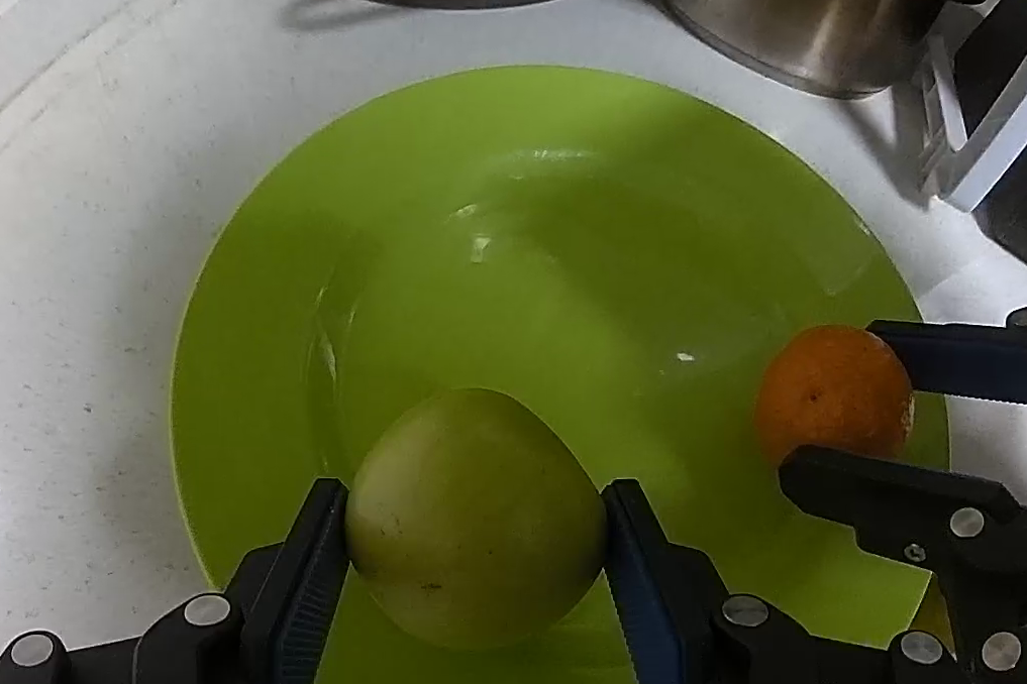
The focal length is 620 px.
To tow the orange at <830, 397> closer to the centre of the photo, which side of it should the rope be tied to, left or right?
Answer: Left.
If the robot finishes with the orange at <830, 397> and moves on to the green apple, is its sideways motion in the image to the right or left?
Answer: Left.
